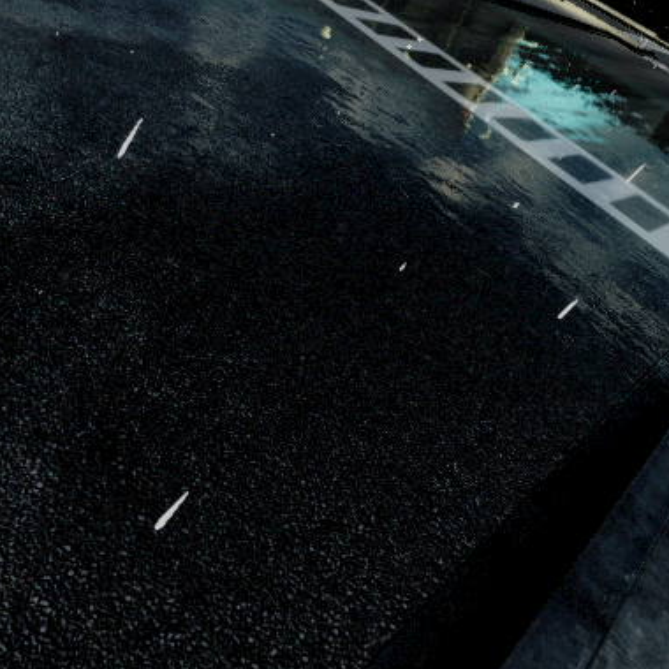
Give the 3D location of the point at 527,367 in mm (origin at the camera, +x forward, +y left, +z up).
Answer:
(5645, -1786, -305)

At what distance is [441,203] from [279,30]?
16.3ft

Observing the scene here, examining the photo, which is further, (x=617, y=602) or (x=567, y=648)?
(x=617, y=602)

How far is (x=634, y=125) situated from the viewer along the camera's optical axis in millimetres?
18111

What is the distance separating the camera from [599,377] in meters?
6.13

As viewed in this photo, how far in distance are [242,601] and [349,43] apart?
36.5 feet

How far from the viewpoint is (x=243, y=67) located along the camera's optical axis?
7972 millimetres

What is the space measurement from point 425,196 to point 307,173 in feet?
5.86

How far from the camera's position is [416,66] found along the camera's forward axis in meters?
12.3

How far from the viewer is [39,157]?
451cm

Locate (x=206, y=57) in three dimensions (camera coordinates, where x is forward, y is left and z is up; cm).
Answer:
(766, 181, 386)

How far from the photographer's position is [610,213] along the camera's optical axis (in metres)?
10.5

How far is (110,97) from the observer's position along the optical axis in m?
5.73

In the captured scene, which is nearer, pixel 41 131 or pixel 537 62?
pixel 41 131

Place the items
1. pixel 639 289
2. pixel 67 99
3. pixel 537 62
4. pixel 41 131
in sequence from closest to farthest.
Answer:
pixel 41 131
pixel 67 99
pixel 639 289
pixel 537 62

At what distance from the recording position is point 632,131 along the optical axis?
17330mm

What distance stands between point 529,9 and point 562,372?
29846 millimetres

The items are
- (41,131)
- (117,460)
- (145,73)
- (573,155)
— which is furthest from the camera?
(573,155)

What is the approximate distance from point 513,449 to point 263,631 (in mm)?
2637

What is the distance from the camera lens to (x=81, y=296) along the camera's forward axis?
3.68 m

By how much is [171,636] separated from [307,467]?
132 centimetres

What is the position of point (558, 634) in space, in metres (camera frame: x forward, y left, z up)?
(3.24, -1.19, -1.63)
